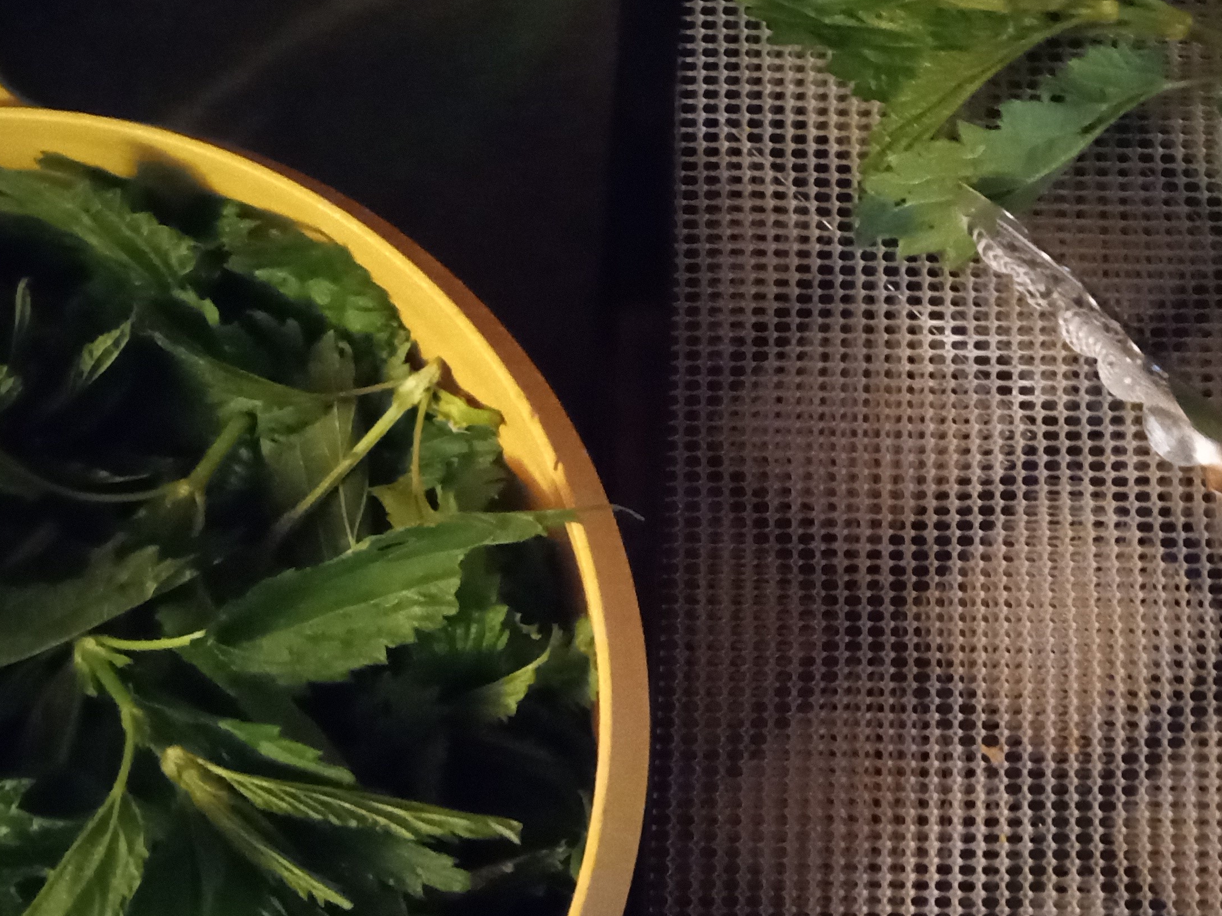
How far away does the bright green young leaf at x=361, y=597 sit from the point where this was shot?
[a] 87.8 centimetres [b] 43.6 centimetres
b

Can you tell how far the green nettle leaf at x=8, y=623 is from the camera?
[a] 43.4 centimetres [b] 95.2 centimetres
a

